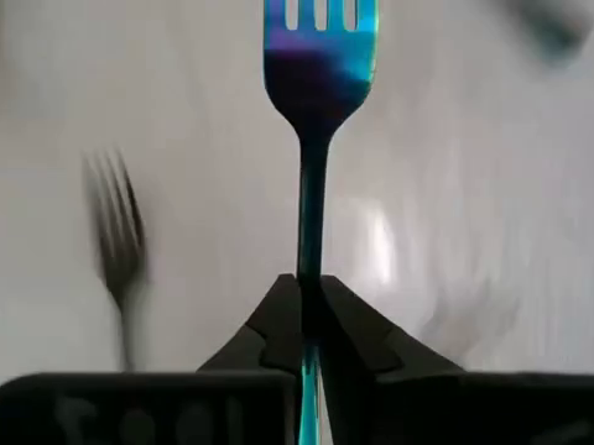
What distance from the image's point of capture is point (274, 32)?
0.076m

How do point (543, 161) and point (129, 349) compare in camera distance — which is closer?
point (129, 349)

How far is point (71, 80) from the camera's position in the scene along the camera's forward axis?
0.230 m

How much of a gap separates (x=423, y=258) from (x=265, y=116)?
0.122 meters

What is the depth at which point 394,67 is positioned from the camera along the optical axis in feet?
0.839

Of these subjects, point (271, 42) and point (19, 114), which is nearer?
point (271, 42)

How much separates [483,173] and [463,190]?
0.017 meters

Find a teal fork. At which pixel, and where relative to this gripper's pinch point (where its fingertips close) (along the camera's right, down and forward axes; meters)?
[316, 74], offset (0.001, -0.048, -0.031)

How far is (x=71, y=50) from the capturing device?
234 millimetres

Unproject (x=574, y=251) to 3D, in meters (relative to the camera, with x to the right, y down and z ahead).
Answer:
(0.160, 0.017, 0.243)

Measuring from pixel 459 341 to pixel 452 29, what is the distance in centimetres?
19.5

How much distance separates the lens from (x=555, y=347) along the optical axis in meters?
0.229

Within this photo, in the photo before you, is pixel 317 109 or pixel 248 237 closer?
pixel 317 109

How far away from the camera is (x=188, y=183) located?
22.4cm

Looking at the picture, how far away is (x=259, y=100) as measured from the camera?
0.240 metres

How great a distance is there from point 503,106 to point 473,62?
34mm

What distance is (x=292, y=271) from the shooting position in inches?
8.67

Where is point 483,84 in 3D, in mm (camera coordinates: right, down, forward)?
(116, -86, 260)
